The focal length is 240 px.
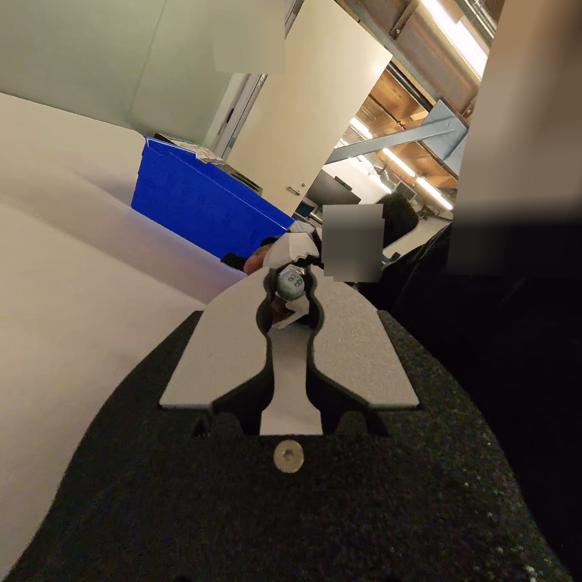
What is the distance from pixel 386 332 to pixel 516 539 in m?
0.05

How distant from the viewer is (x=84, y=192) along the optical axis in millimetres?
321

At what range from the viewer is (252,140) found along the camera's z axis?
2.50 metres

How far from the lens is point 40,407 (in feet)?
0.40

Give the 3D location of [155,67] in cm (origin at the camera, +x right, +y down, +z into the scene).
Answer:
(-45.1, -74.8, 81.6)

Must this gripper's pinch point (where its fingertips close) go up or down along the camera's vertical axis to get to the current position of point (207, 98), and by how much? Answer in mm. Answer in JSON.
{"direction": "up", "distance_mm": 1081}

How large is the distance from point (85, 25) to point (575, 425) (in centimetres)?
98.7

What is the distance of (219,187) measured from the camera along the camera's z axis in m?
0.34

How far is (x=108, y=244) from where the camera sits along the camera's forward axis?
0.26m

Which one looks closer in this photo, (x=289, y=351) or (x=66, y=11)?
(x=289, y=351)

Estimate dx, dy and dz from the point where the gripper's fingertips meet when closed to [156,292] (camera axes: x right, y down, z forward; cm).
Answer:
(-13.5, 1.1, 10.0)

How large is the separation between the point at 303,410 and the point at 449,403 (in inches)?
7.30

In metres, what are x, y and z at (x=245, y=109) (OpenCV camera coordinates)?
(-0.455, -1.820, 2.454)

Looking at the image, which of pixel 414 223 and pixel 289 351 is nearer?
pixel 414 223

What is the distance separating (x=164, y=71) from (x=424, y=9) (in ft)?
10.27

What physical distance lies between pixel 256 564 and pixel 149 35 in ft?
3.65

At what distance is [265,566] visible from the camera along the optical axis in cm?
3.7

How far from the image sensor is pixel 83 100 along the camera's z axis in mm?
615

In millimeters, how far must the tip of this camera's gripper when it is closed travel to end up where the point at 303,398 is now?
152

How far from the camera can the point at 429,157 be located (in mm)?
4788

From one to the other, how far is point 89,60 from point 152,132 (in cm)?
45.8

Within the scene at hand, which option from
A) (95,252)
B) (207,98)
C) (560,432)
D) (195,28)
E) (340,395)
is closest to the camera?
(340,395)

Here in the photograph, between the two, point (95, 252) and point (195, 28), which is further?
point (195, 28)

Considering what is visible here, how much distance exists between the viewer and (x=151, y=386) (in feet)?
0.22

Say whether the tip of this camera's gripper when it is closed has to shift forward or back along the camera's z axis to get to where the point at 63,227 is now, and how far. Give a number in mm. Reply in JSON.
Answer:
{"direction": "forward", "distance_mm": 99}

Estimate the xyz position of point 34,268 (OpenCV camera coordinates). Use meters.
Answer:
(-0.196, -0.017, 0.186)

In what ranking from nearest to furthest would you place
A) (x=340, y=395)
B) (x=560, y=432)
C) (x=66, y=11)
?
(x=340, y=395)
(x=560, y=432)
(x=66, y=11)
